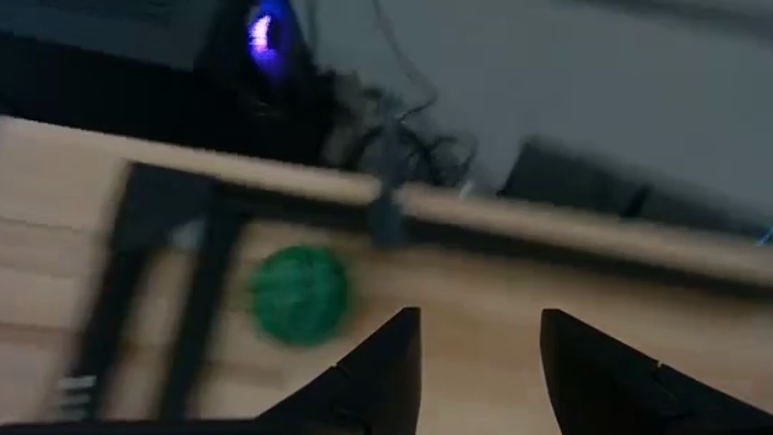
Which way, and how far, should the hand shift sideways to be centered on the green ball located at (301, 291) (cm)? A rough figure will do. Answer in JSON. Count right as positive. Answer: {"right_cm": -9}
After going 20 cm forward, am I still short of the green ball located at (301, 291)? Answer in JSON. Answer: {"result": false}
